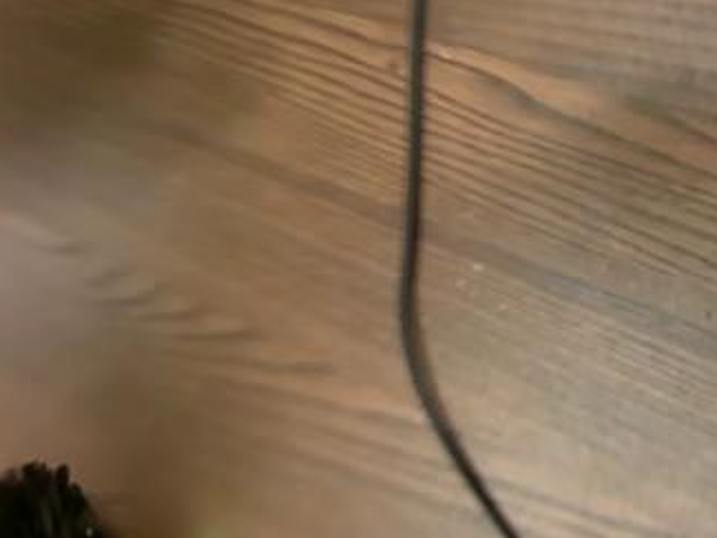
**Question:** Tell me the distance between the camera and the surface at (x=439, y=528). No need to be exact.
**Answer:** ~353 millimeters

**Question:** State how much farther from the camera the surface at (x=40, y=302) is than the surface at (x=518, y=470). No need to be exact.
**Answer:** ~146 millimeters

**Question:** Does the gap between the lens and the surface at (x=293, y=273) exceed 530 millimeters? Write 1 for yes and 0 for no.
**Answer:** 0

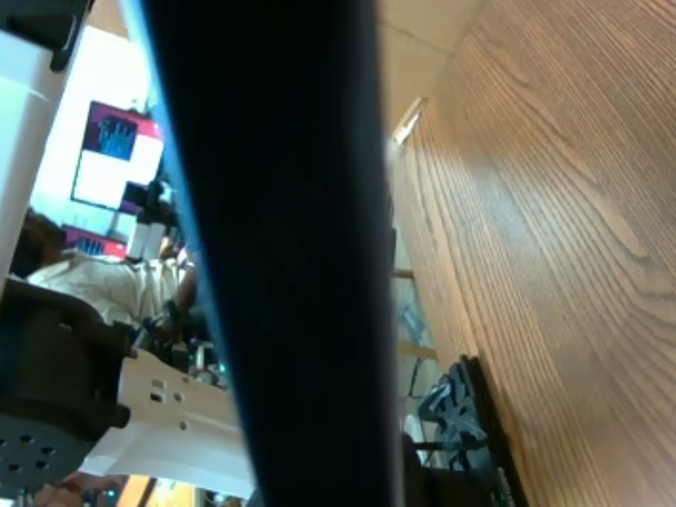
**Question:** Tell me the distance between the camera and the surface at (x=52, y=86). No need to be exact.
**Answer:** ~222 millimeters

**Question:** Does the gap between the lens and the surface at (x=477, y=429) exceed 1000 millimeters? Write 1 for yes and 0 for no.
**Answer:** 0

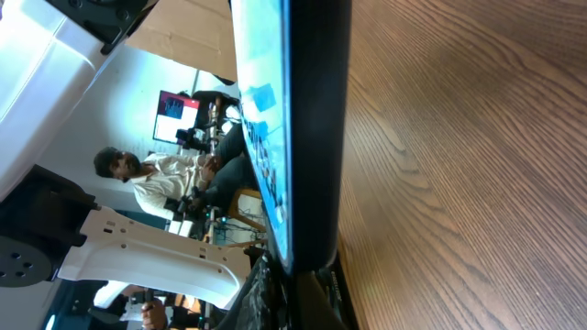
**Question:** Tell me the distance between the camera and the surface at (x=15, y=228). No need to be exact.
**Answer:** ~253 millimeters

**Question:** Does the gap between the lens and the surface at (x=134, y=113) exceed 2000 millimeters? Write 1 for yes and 0 for no.
**Answer:** 1

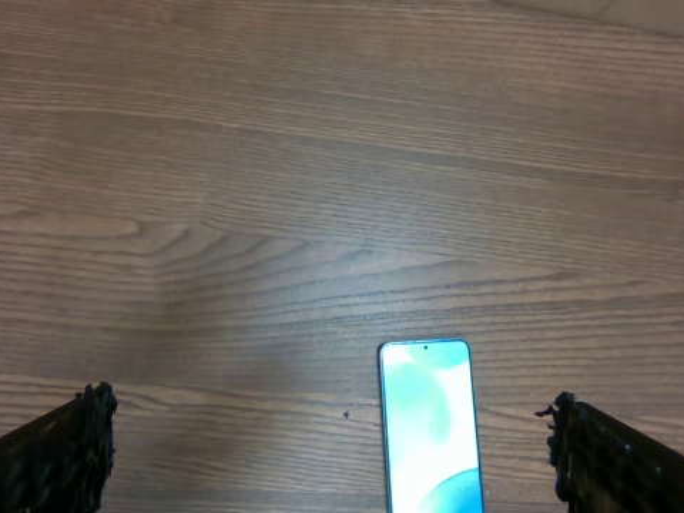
**Question:** Tell me the distance between the camera and the surface at (x=311, y=368). No need to be exact.
**Answer:** ~363 millimeters

**Question:** Does the gap between the lens and the surface at (x=683, y=396) exceed 200 millimeters? Write 1 for yes and 0 for no.
**Answer:** 1

